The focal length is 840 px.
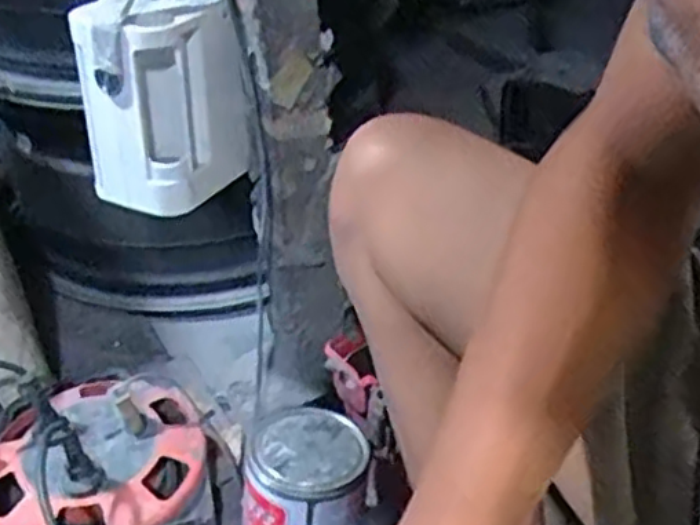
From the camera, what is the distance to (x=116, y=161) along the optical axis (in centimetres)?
67.5

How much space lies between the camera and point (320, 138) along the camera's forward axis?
0.721 meters

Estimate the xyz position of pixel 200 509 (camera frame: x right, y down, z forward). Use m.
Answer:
(-0.130, 0.214, 0.723)

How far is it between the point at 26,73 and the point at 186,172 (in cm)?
30.6

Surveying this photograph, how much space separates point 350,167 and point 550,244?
183 mm

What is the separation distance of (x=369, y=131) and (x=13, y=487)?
45.2 centimetres

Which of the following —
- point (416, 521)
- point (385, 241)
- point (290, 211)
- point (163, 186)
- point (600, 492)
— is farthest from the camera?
point (290, 211)

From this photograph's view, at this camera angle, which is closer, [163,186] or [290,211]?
[163,186]

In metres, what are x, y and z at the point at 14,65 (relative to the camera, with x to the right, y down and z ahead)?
(-0.353, -0.207, 0.861)

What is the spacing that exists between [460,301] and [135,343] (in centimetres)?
57.5

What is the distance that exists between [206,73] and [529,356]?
16.09 inches

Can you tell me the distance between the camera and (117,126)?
0.661 metres

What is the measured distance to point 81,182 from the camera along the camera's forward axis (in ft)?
3.249

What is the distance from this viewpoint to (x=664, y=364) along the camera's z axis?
459 mm

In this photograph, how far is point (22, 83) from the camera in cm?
86.8

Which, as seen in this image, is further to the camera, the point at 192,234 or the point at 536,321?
the point at 192,234

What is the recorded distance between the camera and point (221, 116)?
0.711m

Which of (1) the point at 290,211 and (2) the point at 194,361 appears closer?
(1) the point at 290,211

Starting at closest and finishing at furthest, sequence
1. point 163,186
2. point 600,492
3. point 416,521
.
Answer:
point 416,521 → point 600,492 → point 163,186

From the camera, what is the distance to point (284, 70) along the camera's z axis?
26.54 inches

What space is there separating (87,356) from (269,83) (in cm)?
46.5

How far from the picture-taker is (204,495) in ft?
2.401

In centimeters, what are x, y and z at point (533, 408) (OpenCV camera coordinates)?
(8.3, 6.7, 39.2)
